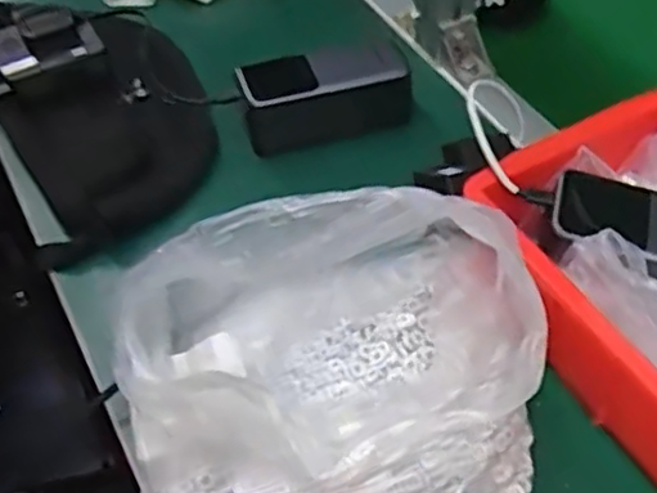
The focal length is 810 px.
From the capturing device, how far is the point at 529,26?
74.0 centimetres

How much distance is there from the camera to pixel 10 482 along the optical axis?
2.652ft

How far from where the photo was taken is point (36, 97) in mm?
674

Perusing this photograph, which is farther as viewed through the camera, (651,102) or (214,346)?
(651,102)

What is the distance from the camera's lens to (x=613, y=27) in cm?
88.6

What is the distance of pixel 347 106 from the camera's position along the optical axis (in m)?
0.63

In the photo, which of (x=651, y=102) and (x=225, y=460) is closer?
(x=225, y=460)

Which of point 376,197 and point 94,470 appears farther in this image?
point 94,470

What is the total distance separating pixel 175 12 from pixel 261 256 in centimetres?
52.4

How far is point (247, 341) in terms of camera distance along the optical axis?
44.9 centimetres

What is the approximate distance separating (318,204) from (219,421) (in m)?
0.12

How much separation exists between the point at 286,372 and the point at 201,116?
9.76 inches

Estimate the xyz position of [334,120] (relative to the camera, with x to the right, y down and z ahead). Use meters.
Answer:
(0.007, -0.097, 0.633)

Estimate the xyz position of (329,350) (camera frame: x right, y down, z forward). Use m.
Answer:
(0.002, 0.060, 0.470)

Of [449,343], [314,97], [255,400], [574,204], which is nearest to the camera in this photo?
[255,400]

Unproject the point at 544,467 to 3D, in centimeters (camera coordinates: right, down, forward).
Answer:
(12.2, 12.5, 44.2)

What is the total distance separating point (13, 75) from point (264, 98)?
205 mm

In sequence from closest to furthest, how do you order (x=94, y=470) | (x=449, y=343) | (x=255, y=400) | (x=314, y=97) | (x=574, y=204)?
(x=255, y=400) → (x=449, y=343) → (x=574, y=204) → (x=314, y=97) → (x=94, y=470)

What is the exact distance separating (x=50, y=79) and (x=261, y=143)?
178 mm

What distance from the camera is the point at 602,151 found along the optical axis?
1.717 feet

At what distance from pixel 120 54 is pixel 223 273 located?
14.93 inches

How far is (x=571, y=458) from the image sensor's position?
0.45 m

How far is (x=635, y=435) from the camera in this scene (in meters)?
0.42
